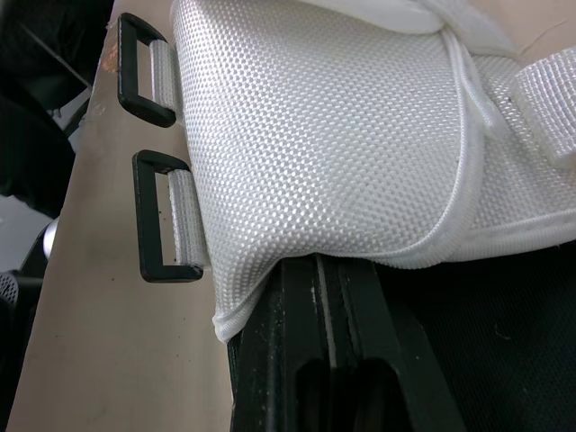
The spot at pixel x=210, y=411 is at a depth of 10 centimeters.
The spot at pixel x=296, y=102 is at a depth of 8 centimeters.
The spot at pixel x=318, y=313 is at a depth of 6 centimeters.
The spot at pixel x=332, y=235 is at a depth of 7 centimeters.
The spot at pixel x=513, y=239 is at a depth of 8 centimeters.
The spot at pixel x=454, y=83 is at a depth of 9 centimeters.
